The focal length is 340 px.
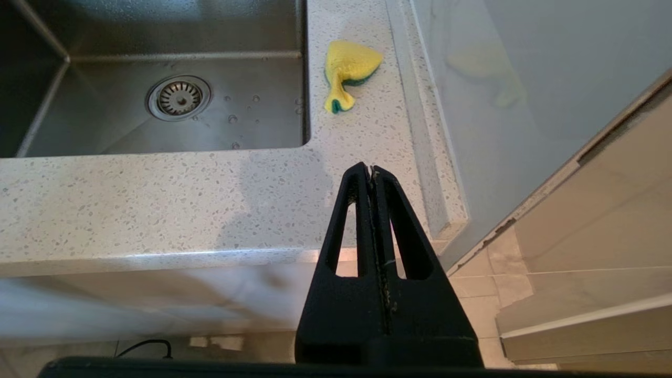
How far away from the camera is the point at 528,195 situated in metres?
0.188

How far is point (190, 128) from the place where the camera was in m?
0.610

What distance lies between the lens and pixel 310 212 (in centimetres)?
29.7

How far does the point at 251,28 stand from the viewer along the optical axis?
64.6 cm

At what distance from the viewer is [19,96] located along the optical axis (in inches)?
22.26

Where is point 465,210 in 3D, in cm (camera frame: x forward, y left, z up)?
(26.7, -10.0, -1.5)

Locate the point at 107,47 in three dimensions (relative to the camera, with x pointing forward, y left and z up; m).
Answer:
(0.650, 0.452, 0.280)

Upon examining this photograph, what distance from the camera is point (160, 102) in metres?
0.635

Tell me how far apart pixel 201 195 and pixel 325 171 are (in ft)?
0.371

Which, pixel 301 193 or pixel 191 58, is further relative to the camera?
pixel 191 58

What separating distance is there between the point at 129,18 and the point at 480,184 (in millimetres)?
678

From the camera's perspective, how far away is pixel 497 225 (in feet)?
0.733

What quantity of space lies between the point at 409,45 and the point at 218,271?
0.299 m

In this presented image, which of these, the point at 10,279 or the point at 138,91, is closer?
the point at 10,279

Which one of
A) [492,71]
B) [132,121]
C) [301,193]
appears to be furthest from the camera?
[132,121]

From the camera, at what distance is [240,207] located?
0.971 feet

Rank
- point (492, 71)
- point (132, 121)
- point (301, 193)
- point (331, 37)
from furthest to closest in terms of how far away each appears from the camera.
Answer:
point (132, 121), point (331, 37), point (301, 193), point (492, 71)

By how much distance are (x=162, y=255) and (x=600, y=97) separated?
30.6cm

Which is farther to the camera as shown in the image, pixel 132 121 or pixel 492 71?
pixel 132 121

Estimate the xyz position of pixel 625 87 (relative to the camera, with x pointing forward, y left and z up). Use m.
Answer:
(0.128, -0.109, 0.040)

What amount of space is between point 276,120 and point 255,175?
0.335m

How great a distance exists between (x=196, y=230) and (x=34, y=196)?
14.8 cm

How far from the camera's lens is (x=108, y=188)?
0.980 feet
